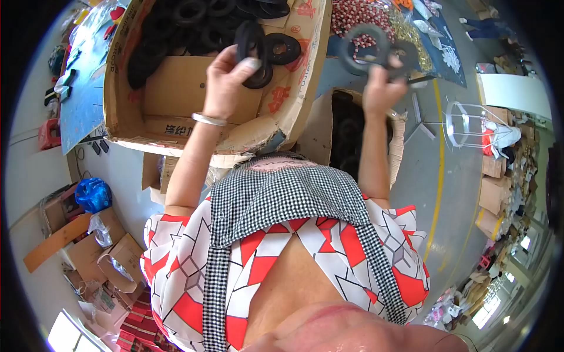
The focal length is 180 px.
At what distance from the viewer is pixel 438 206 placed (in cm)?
162.7

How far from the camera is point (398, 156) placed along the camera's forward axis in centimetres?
68.6

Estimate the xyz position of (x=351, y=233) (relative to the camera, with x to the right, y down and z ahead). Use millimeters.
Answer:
(80, 52, 199)

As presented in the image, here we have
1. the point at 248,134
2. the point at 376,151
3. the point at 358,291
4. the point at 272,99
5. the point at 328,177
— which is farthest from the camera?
the point at 272,99

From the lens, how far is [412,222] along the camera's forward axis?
0.809ft

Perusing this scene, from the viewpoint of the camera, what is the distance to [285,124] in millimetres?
415

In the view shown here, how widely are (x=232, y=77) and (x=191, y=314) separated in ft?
0.981

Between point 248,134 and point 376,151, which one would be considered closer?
point 376,151

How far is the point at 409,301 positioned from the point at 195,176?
1.214 ft

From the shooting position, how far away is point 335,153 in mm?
768

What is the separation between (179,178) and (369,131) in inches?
14.06

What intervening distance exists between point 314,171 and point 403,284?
198 millimetres

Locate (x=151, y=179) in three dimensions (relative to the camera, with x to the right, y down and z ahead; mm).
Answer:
(-919, -65, 1028)

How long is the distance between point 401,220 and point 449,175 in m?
2.232

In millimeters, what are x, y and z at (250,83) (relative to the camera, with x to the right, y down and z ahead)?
(-101, -320, 479)

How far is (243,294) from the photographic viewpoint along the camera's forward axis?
148 mm

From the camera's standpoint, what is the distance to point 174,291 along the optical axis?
0.139m

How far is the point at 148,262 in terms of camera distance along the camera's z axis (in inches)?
7.10

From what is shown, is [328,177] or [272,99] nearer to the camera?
[328,177]

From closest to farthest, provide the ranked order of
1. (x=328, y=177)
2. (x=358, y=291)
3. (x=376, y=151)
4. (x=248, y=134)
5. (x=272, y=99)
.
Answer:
(x=358, y=291)
(x=328, y=177)
(x=376, y=151)
(x=248, y=134)
(x=272, y=99)

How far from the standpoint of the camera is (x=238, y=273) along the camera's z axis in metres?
0.166

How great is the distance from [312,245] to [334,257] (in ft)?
0.095
